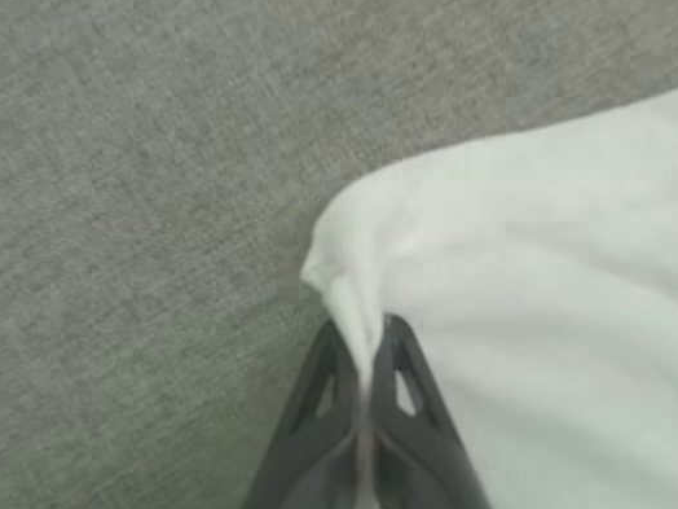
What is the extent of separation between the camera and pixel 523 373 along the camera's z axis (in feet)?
0.354

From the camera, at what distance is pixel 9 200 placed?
11.3 centimetres

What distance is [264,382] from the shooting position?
10.8cm

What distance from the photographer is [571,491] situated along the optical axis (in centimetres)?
10.6

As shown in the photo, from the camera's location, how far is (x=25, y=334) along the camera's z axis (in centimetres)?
11.0

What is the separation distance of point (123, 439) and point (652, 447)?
0.299ft

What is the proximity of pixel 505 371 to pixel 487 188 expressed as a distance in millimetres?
32

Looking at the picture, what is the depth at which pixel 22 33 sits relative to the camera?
117 millimetres

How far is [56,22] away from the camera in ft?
0.382

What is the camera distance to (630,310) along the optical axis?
4.27 inches

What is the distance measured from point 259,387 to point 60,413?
0.035 metres

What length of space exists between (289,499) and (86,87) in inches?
3.27

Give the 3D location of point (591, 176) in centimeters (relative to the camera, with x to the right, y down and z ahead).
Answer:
(4.4, -1.4, 11.0)

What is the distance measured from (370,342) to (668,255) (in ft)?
0.181

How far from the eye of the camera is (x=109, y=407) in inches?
4.25

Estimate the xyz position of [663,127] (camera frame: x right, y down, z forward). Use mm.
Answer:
(56, -22, 110)

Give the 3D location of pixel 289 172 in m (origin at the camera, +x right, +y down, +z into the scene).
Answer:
(-0.008, -0.014, 0.110)

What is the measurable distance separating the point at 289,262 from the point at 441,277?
2.7 centimetres
